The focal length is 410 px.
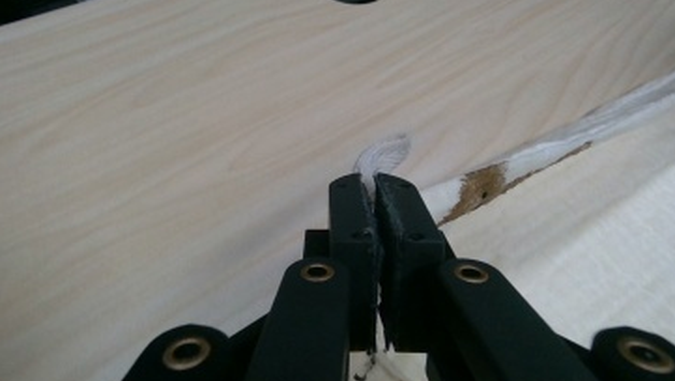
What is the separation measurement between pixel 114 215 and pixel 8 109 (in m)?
0.098

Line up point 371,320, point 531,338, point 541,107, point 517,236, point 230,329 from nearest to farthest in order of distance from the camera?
point 531,338 → point 371,320 → point 230,329 → point 517,236 → point 541,107

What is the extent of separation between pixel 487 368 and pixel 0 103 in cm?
26.7

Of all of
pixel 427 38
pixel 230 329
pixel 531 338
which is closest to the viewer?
pixel 531 338

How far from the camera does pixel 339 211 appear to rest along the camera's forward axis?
89 mm

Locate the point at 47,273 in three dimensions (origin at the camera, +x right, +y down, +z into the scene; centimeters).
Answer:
(-11.9, 3.4, 16.5)

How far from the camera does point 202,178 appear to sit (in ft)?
0.642

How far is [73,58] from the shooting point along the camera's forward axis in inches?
9.35

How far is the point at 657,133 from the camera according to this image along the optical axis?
232 millimetres

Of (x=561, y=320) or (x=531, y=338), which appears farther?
(x=561, y=320)

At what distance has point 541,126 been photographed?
9.05 inches

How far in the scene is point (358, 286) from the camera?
7.9cm

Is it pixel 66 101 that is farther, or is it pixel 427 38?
pixel 427 38

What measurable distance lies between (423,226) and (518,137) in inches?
6.61

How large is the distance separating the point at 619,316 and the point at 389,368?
10.2cm

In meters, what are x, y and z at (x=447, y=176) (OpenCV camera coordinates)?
(0.056, -0.007, 0.205)

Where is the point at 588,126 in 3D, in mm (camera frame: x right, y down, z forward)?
(141, -36, 228)

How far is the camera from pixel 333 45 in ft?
0.849

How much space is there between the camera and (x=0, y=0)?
1.037 meters

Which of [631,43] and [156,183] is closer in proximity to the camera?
[156,183]

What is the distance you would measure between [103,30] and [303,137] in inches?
6.14

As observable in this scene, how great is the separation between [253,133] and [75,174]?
0.286 ft

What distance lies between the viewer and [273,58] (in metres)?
0.248
